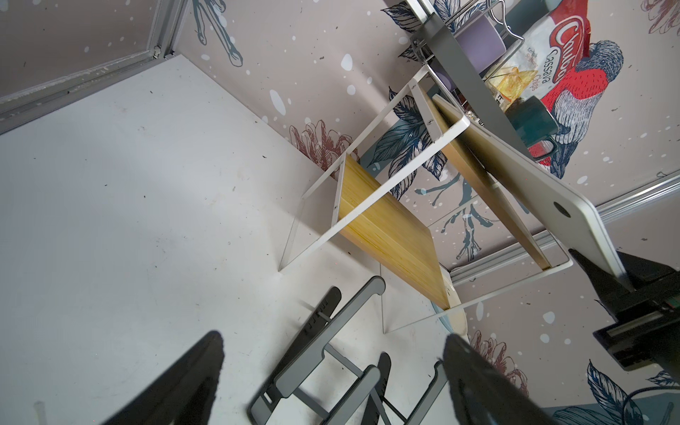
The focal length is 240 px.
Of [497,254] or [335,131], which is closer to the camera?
[335,131]

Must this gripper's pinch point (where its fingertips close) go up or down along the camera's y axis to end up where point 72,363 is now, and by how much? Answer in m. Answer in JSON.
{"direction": "down", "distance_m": 0.088}

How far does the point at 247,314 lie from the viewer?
1.165 feet

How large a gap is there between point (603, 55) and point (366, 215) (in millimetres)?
646

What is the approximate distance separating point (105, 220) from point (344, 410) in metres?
0.38

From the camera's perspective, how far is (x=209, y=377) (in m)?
0.09

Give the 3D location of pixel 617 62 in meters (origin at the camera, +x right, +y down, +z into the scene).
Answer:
(0.634, -0.307, 0.535)

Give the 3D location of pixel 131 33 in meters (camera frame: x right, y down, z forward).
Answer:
(-0.405, -0.324, 0.471)

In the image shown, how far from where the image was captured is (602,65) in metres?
0.54

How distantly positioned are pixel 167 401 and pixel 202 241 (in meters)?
0.34

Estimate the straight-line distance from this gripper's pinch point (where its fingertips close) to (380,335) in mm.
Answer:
484

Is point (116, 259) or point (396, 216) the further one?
point (396, 216)

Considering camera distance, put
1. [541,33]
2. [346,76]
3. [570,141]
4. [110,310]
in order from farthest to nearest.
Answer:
[570,141], [346,76], [541,33], [110,310]

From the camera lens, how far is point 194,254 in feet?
1.14

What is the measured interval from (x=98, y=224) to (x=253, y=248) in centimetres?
19.9

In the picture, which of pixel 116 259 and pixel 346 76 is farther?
pixel 346 76

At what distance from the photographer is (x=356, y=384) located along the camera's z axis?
0.33 m

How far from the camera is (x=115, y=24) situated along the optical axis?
0.42m

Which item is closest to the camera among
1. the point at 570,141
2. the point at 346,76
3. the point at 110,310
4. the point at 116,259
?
the point at 110,310

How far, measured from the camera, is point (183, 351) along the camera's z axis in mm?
285

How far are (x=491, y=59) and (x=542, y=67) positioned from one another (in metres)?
0.15

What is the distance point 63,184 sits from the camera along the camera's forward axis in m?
0.29

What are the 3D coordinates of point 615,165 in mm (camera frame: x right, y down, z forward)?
(784, -113, 668)

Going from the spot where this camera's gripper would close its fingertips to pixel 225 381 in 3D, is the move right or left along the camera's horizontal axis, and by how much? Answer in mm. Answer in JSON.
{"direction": "left", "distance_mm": 138}

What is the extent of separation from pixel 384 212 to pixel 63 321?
17.23 inches

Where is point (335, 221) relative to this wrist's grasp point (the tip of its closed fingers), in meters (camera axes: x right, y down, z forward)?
(-0.002, -0.032, 0.253)

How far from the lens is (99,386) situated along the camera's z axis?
0.23 metres
